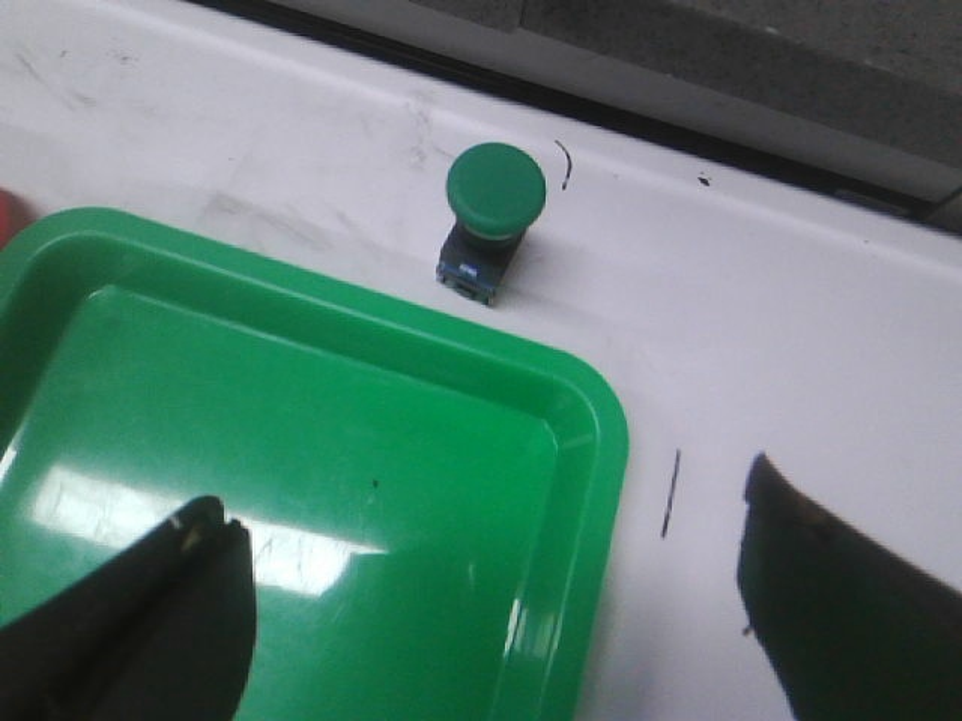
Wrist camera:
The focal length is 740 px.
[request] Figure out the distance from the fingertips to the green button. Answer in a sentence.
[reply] The green button is located 18.2 centimetres from the end effector's fingertips.
